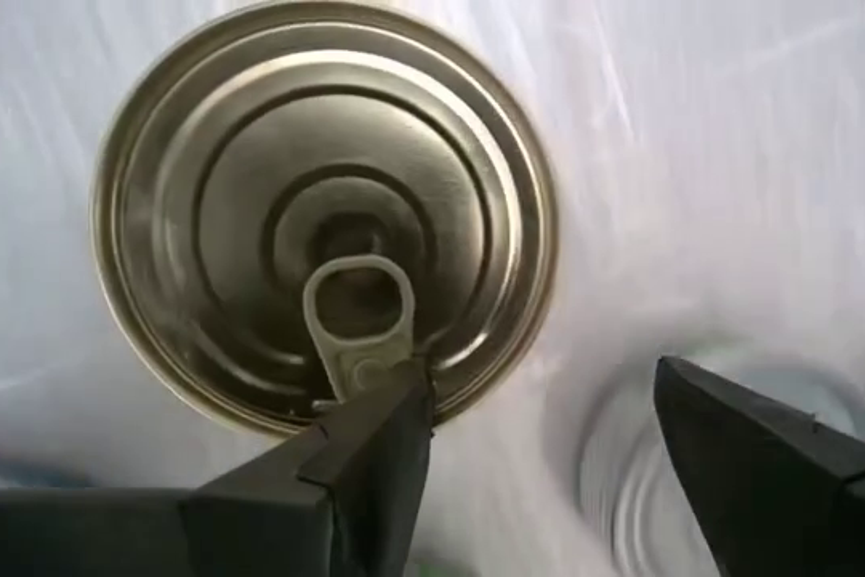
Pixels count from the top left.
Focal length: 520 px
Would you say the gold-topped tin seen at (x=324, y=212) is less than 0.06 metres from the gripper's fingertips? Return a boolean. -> false
